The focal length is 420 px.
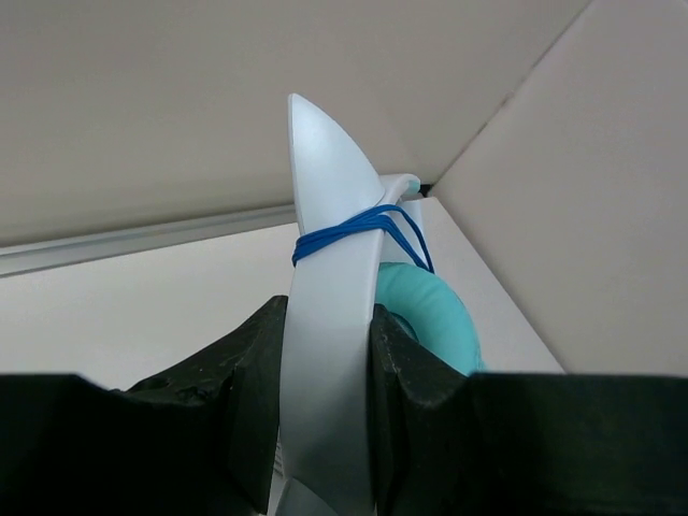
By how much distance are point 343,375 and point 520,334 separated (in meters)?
0.861

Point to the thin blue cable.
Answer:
[355,226]

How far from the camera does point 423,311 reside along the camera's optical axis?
6.48 inches

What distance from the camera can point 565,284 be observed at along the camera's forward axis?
855 millimetres

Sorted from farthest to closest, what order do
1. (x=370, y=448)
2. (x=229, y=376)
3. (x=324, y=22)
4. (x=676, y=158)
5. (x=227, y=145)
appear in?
1. (x=676, y=158)
2. (x=227, y=145)
3. (x=324, y=22)
4. (x=370, y=448)
5. (x=229, y=376)

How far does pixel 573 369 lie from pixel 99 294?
887 mm

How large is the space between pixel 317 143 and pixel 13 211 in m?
0.539

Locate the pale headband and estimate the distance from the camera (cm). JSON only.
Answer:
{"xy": [328, 324], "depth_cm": 12.6}

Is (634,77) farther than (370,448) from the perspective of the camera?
Yes

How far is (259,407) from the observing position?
0.345ft

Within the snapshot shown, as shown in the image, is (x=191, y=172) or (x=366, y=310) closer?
(x=366, y=310)

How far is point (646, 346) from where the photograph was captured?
76.3 cm

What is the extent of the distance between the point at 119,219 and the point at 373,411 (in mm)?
612

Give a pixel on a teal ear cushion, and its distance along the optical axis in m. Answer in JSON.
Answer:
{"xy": [435, 316], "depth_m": 0.163}

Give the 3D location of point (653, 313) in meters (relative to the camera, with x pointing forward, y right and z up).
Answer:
(0.744, 0.551, -0.092)

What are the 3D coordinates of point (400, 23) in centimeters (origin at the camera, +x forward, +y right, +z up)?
(55.0, 7.4, 31.4)

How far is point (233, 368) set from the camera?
8.5 centimetres

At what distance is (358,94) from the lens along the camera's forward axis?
0.635 meters

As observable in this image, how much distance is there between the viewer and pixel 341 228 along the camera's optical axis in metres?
0.136

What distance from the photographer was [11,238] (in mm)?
540
